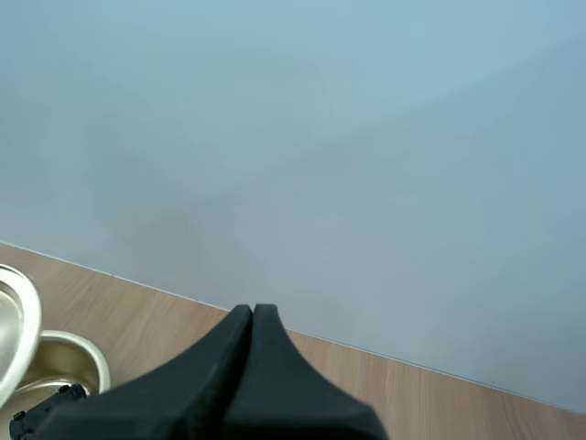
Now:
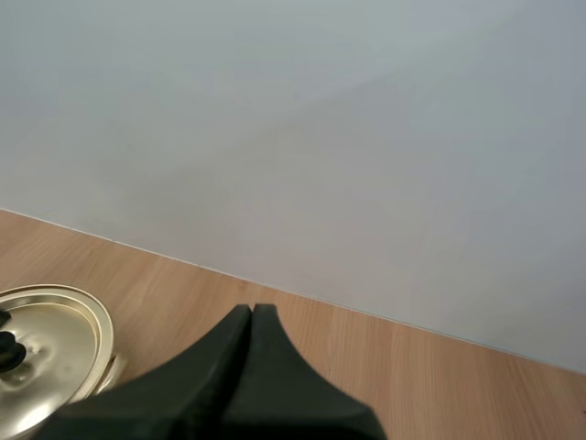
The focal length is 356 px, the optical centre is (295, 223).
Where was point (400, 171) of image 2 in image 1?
[392, 218]
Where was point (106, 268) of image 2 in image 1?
[105, 303]
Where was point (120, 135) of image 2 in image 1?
[121, 177]
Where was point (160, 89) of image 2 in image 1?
[161, 137]
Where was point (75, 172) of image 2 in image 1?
[77, 210]
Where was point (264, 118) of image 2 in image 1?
[260, 166]
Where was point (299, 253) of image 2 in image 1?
[295, 291]
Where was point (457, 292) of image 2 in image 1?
[450, 332]
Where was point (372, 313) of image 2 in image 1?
[367, 349]
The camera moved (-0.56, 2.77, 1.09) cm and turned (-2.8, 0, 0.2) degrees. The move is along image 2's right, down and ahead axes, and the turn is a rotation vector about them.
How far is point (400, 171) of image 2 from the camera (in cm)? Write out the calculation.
Same point in image 1: (392, 218)
Lens distortion: small
With the camera's turn undone = (392, 218) rotated by (2.8, 0, -0.2) degrees = (392, 200)
Parallax in y = 200 − 171 = 29 px
Pixels from centre = 200 − 223 = -23 px
Depth = (focal length × move down − pixels from centre × move ahead) / parallax = (356 × 2.77 − (-23) × 1.09) / 29 = (986.12 − (-25.07)) / 29 = 1011.19 / 29 = 34.9 cm
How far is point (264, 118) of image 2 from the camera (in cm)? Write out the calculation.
Same point in image 1: (260, 166)
Lens distortion: small
With the camera's turn undone = (260, 166) rotated by (2.8, 0, -0.2) degrees = (259, 148)
Parallax in y = 148 − 118 = 30 px
Pixels from centre = 148 − 223 = -75 px
Depth = (focal length × move down − pixels from centre × move ahead) / parallax = (356 × 2.77 − (-75) × 1.09) / 30 = (986.12 − (-81.75)) / 30 = 1067.87 / 30 = 35.6 cm
